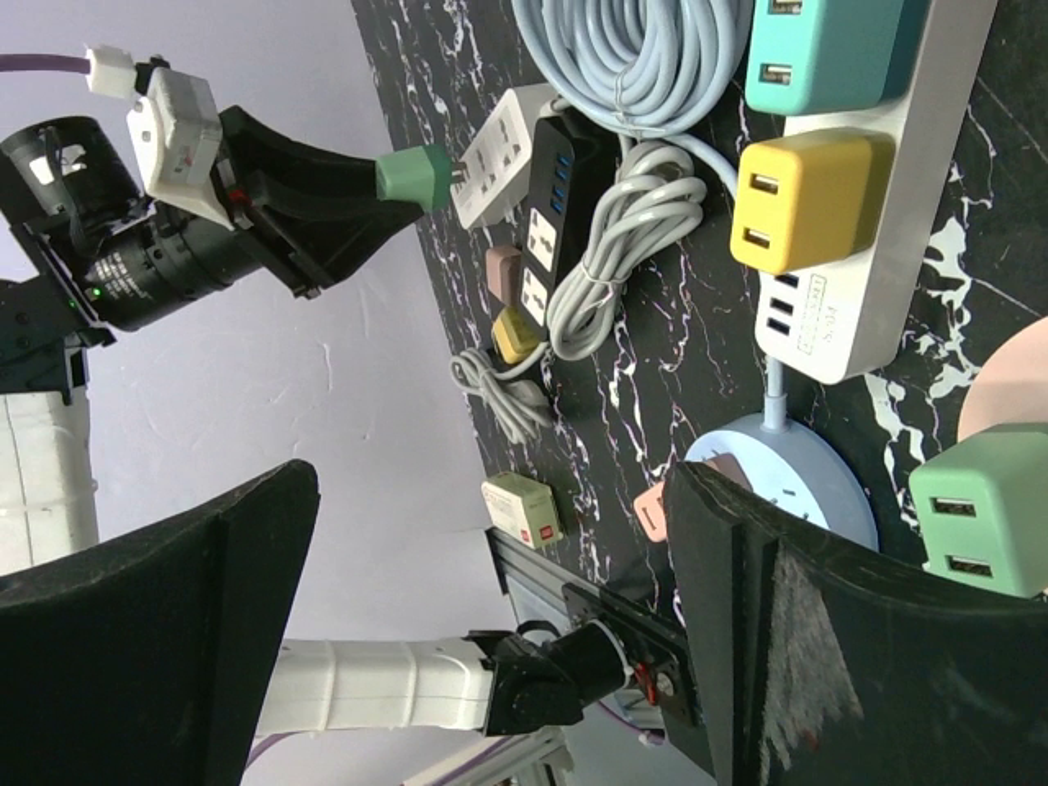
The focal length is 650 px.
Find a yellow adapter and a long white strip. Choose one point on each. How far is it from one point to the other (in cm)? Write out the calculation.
Yellow adapter: at (804, 197), depth ~ 19.8 cm
Long white strip: at (878, 280), depth ~ 23.5 cm
Gap across the image ~ 4.7 cm
Depth gap = 23.5 - 19.8 = 3.7 cm
Straight-line distance = sqrt(gap across the image**2 + depth gap**2) = sqrt(4.7**2 + 3.7**2) = 6.0 cm
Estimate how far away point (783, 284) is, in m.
0.27
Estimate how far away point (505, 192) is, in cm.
48.0
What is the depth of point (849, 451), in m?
0.30
